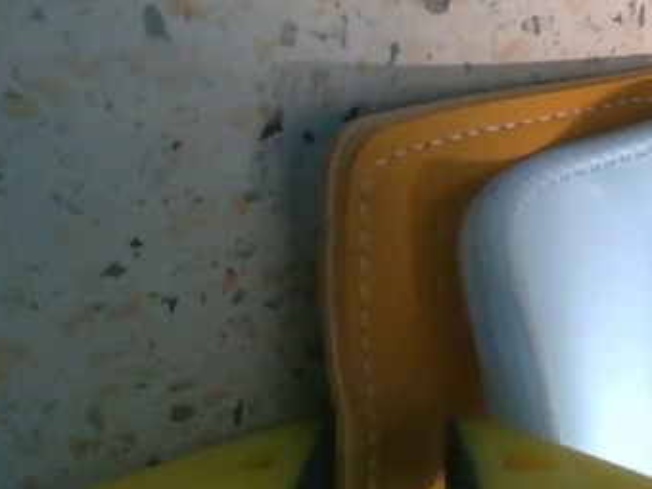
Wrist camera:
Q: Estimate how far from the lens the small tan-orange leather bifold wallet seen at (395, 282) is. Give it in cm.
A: Somewhere near 8.0 centimetres.
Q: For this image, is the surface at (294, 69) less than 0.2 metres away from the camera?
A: Yep
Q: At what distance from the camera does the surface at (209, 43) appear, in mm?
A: Roughly 67 millimetres from the viewpoint.
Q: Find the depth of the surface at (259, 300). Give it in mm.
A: That's 81 millimetres.
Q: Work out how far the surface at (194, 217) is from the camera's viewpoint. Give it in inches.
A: The depth is 2.9 inches.
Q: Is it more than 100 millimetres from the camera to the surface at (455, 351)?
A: Nope
